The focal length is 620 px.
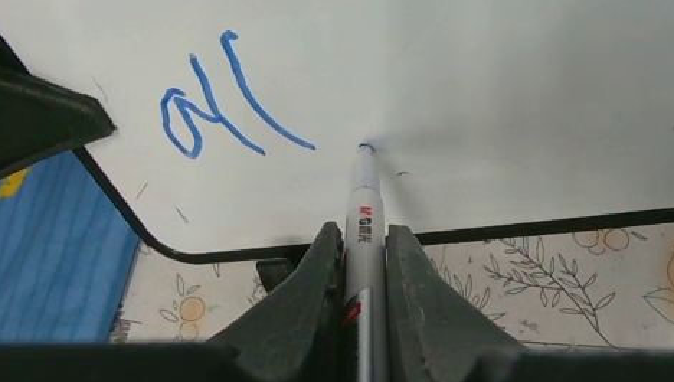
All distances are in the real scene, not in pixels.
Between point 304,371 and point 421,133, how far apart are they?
0.421 feet

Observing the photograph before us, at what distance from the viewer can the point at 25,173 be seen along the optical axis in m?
0.328

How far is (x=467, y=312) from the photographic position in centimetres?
9.1

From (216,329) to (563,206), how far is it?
0.157m

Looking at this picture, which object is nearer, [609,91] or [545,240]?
[609,91]

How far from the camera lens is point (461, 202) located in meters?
0.202

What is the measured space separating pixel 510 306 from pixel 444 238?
0.039 meters

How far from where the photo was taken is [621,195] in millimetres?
183

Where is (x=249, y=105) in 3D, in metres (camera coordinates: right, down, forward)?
(-0.027, -0.027, 0.197)

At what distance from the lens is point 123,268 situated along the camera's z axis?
29.3cm

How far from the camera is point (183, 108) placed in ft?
0.673

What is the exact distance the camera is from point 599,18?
0.487 feet

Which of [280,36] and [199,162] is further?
[199,162]

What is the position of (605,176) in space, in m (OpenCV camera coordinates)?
(0.080, -0.004, 0.180)

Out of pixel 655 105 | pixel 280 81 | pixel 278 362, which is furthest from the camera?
pixel 280 81

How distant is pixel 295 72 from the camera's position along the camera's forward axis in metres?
0.184

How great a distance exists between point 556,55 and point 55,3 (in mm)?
147

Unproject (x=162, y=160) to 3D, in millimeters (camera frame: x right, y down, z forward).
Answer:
(-62, -11, 225)

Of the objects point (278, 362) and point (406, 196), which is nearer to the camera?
point (278, 362)

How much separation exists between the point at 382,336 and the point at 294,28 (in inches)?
3.75

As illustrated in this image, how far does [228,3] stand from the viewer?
0.174 m

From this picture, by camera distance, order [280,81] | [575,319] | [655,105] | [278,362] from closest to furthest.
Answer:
[278,362] → [655,105] → [280,81] → [575,319]

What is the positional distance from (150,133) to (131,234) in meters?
0.093
